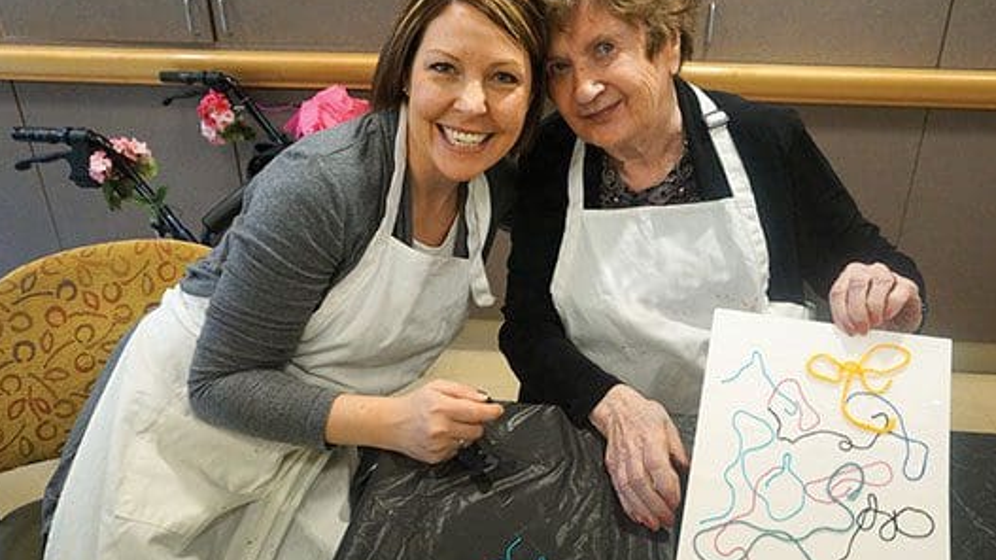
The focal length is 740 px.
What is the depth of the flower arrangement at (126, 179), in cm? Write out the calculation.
Opposite edges: (87, 171), (157, 171)
Actual size ≈ 16.2 cm
Apparent size = 157 - 87 = 70 px
Depth = focal length × actual size / apparent size = 740 × 16.2 / 70 = 171.3 cm
